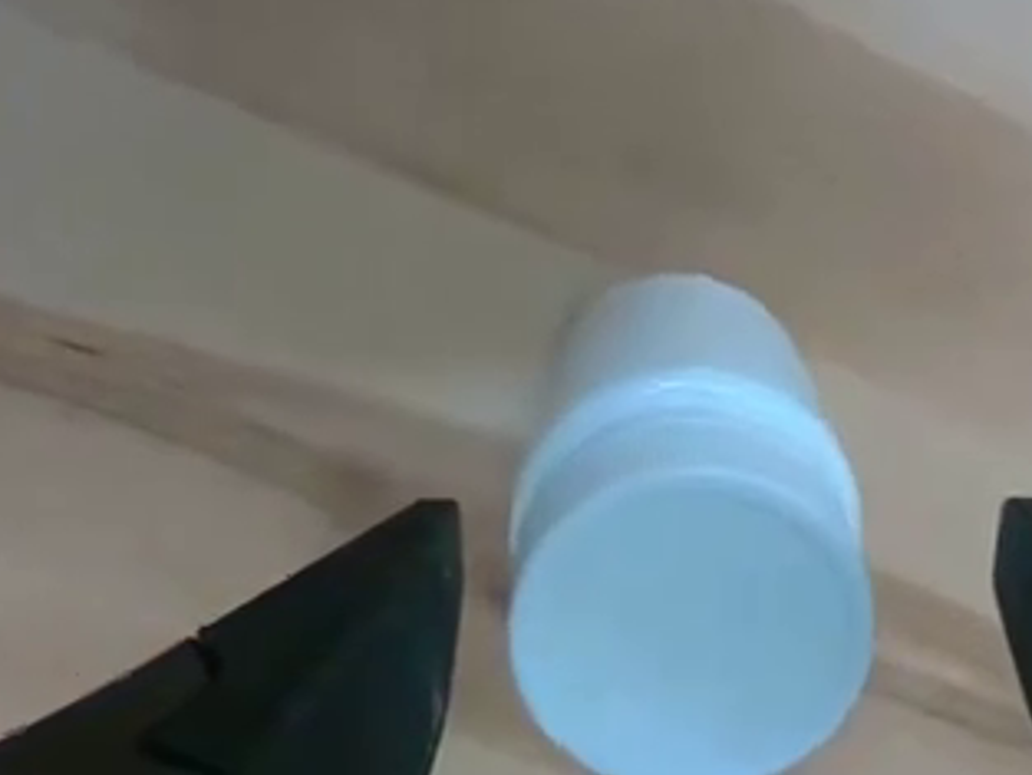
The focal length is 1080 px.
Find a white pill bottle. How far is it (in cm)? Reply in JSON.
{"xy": [694, 621], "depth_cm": 10.1}
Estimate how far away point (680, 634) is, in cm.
10.2
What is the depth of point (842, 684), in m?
0.104
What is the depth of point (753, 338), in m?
0.143
